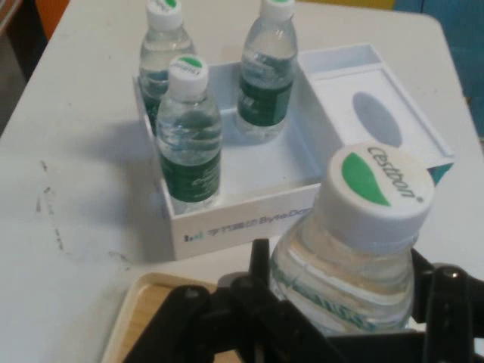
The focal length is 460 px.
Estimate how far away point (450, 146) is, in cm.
60.1
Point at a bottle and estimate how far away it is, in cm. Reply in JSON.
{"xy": [268, 66], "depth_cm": 47.0}
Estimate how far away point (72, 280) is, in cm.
44.6
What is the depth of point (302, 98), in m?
0.560
